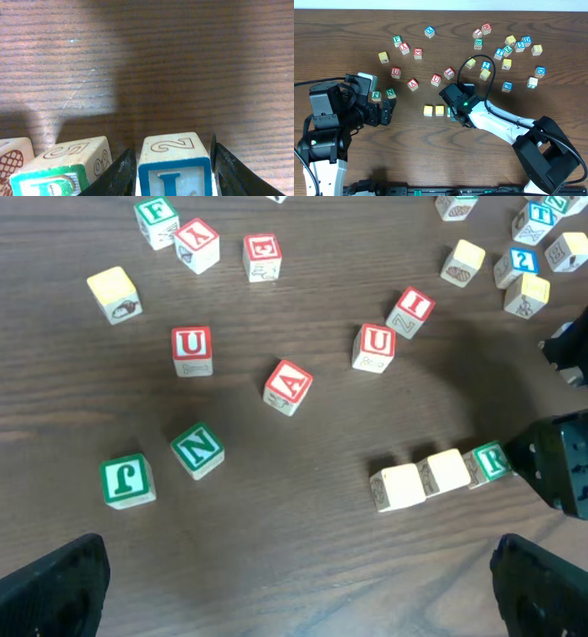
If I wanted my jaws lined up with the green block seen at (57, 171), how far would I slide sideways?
left: 0.044 meters

